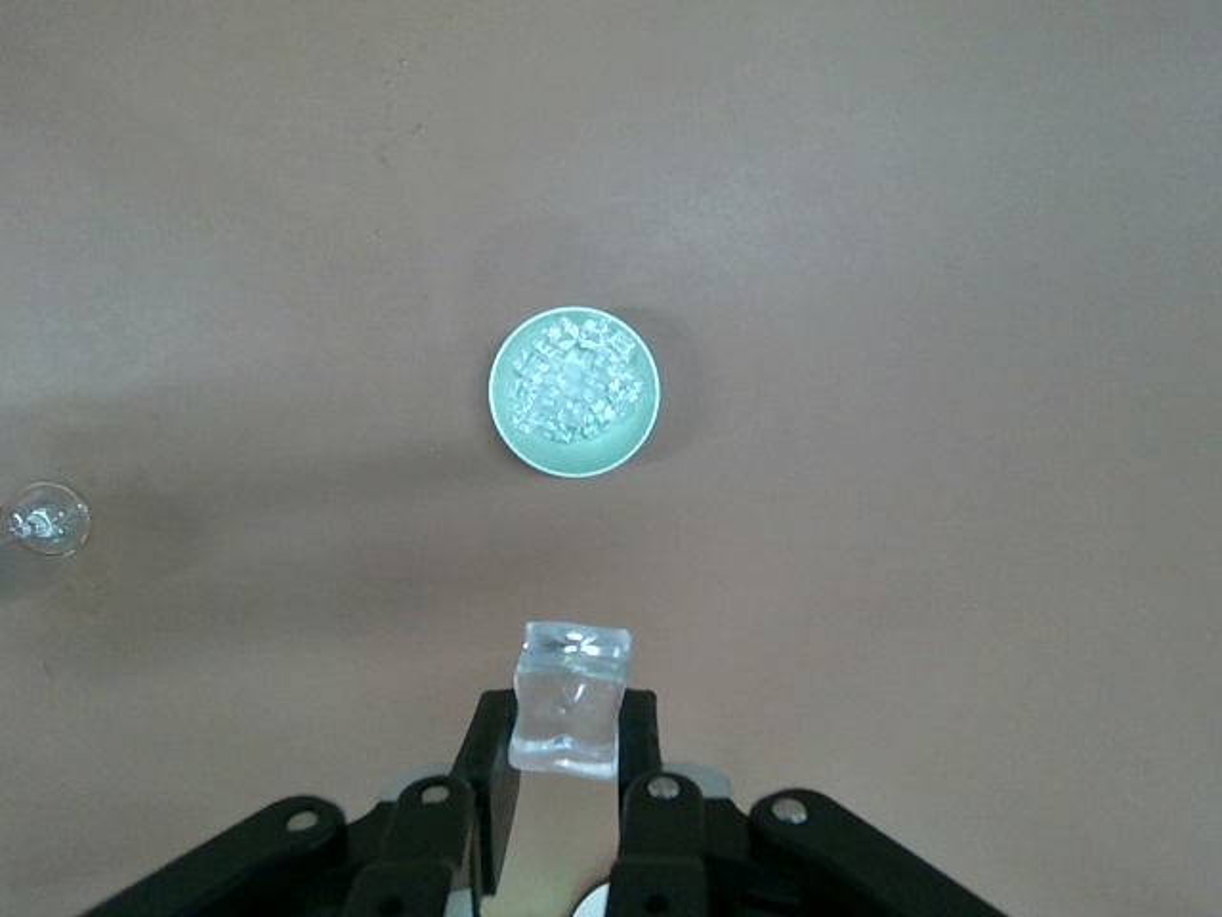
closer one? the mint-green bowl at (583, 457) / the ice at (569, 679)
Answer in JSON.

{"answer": "ice"}

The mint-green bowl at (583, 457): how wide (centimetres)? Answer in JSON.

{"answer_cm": 13.5}

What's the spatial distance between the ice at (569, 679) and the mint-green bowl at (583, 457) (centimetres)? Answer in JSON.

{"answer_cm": 45.5}

